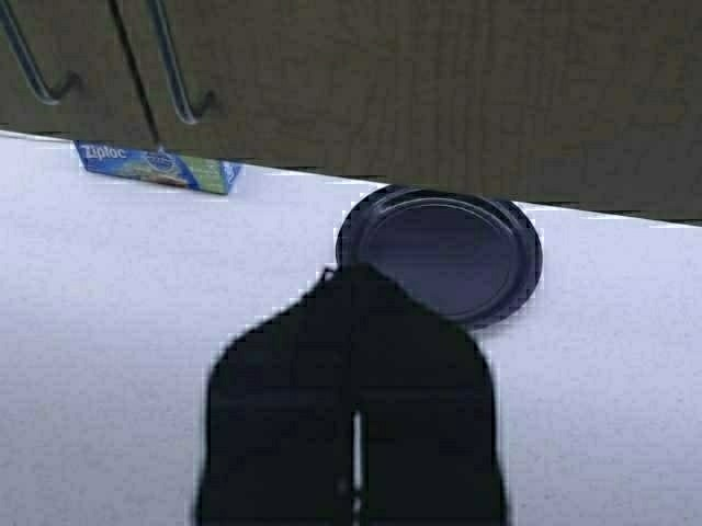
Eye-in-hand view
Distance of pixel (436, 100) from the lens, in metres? 0.305 m
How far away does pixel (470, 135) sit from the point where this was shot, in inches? 12.4 in
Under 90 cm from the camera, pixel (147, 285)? Yes
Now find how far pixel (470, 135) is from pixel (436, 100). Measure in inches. 0.9 in
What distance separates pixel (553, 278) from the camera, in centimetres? 64.5 cm
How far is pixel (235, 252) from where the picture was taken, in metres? 0.664 m
